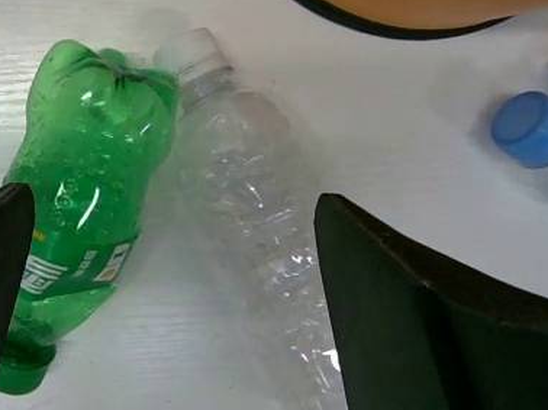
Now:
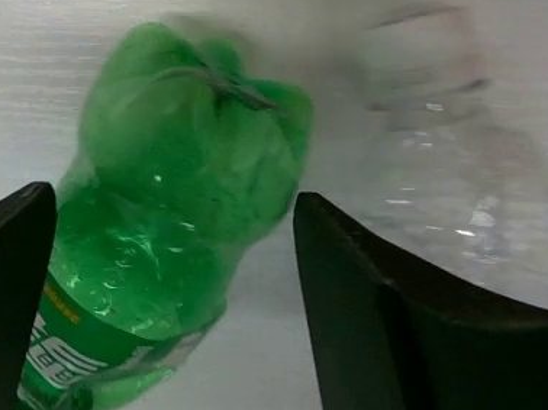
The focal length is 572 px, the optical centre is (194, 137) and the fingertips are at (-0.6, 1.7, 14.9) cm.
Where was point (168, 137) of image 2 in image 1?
[92, 108]
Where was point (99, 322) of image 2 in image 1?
[58, 235]
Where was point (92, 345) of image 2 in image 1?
[55, 254]
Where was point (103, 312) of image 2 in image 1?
[61, 229]
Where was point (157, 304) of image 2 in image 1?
[97, 218]
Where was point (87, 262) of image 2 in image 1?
[49, 194]
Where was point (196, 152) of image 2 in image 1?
[108, 112]
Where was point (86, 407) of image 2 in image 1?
[55, 331]
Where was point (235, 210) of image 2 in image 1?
[138, 146]
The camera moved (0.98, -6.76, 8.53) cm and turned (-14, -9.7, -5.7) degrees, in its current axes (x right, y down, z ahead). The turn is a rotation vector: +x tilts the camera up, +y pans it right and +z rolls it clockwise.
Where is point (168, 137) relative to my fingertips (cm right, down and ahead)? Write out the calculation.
In image 1: (92, 108)
Lens distortion: small
With the camera's turn undone = (92, 108) rotated by (14, 9.7, 5.7) degrees = (198, -41)
Parallax in y = -41 - 137 = -178 px
Pixels from centre = -41 - 137 = -178 px
Depth = (focal length * move down - pixels from centre * move ahead) / parallax = (572 * (-6.76) - (-178) * 8.53) / (-178) = (-3866.72 - (-1518.34)) / (-178) = -2348.38 / (-178) = 13.2 cm
Right of the camera = (x - centre x) * depth / focal length = (168 - 194) * 13.2 / 572 = -0.6 cm
Down from the camera = (y - centre y) * depth / focal length = (137 - 137) * 13.2 / 572 = 0.0 cm
From the fingertips = (right, down, depth) - fingertips = (-0.6, 0.0, 13.2) - (-0.6, 1.7, 14.9) = (0.0, -1.7, -1.7) cm
Between the fingers? no
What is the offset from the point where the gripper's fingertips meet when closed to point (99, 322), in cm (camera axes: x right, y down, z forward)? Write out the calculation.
In image 1: (58, 235)
Lens distortion: small
With the camera's turn undone = (58, 235) rotated by (14, 9.7, 5.7) degrees = (157, 85)
Parallax in y = 85 - 322 = -237 px
Pixels from centre = 85 - 137 = -52 px
Depth = (focal length * move down - pixels from centre * move ahead) / parallax = (572 * (-6.76) - (-52) * 8.53) / (-237) = (-3866.72 - (-443.56)) / (-237) = -3423.16 / (-237) = 14.4 cm
Right of the camera = (x - centre x) * depth / focal length = (99 - 194) * 14.4 / 572 = -2.4 cm
Down from the camera = (y - centre y) * depth / focal length = (322 - 137) * 14.4 / 572 = 4.7 cm
From the fingertips = (right, down, depth) - fingertips = (-2.4, 4.7, 14.4) - (-0.6, 1.7, 14.9) = (-1.8, 3.0, -0.5) cm
Between the fingers? maybe
